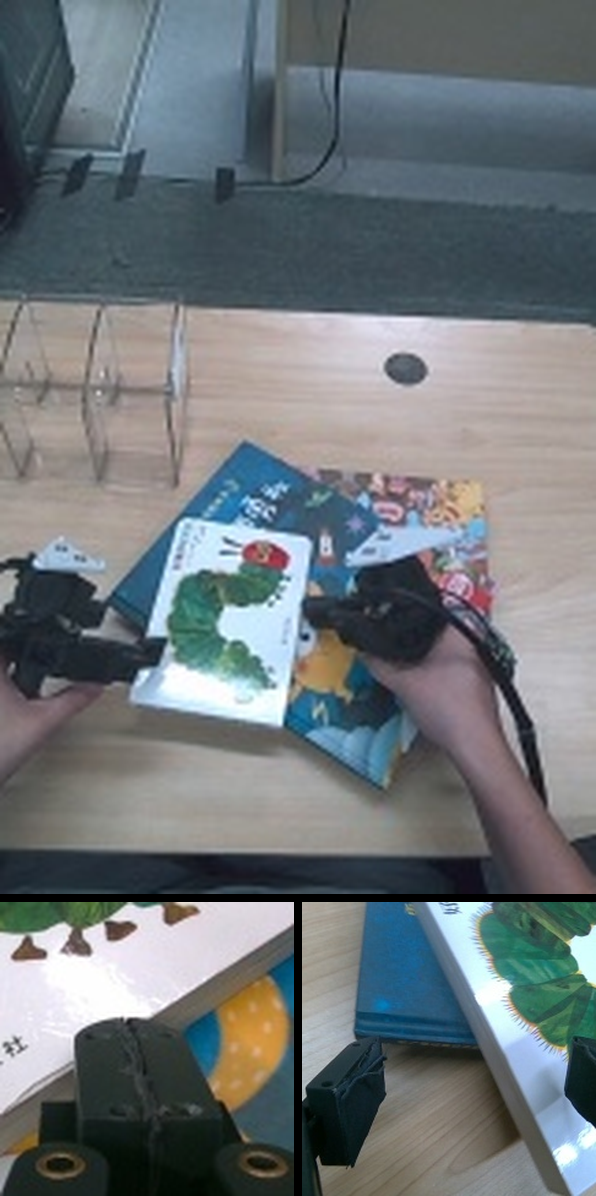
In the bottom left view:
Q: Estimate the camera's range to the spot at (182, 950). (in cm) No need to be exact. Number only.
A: 10
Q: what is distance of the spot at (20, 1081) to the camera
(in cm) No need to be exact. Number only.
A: 9
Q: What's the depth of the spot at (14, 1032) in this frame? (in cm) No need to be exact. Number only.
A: 10
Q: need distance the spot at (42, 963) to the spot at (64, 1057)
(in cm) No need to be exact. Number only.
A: 2
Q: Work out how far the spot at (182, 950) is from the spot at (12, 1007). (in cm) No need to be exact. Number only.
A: 3
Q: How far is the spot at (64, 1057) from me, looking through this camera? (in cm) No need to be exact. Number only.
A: 9
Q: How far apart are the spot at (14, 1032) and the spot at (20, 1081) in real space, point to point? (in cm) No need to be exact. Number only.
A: 1
